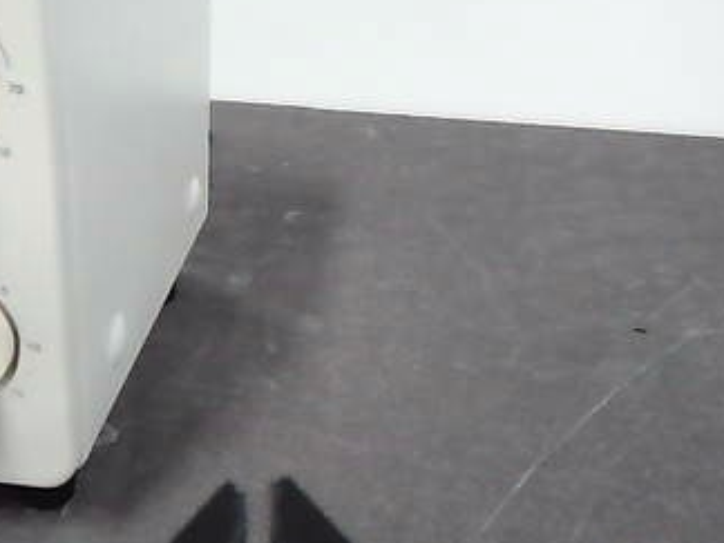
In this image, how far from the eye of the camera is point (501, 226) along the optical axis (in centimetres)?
56.9

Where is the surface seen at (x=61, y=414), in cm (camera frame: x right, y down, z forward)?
(-8.7, 4.2, 28.5)

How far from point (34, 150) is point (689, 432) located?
278 mm

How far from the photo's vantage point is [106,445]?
361 mm

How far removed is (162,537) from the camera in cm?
32.3

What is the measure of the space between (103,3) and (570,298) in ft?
0.975

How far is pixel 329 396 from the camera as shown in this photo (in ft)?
1.328

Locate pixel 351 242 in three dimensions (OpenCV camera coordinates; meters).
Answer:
(-0.005, -0.015, 0.535)

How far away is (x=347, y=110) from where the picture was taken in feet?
2.412

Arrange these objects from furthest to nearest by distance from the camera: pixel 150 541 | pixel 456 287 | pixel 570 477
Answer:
pixel 456 287 → pixel 570 477 → pixel 150 541

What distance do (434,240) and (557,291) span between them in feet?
0.246

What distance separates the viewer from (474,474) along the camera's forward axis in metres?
0.369

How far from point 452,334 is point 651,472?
0.110m

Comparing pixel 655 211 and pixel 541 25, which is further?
pixel 541 25

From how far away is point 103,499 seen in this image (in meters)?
0.335

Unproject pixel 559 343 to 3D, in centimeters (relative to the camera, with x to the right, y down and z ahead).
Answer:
(8.7, 3.2, 45.9)

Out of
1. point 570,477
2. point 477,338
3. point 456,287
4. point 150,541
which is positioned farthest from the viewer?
point 456,287

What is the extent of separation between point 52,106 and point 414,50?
503 mm

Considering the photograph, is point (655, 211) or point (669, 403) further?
point (655, 211)

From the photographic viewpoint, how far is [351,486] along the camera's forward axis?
0.355 m

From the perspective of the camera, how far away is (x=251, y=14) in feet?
2.338

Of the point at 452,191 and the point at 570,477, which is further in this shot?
the point at 452,191

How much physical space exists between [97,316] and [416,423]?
0.476 ft
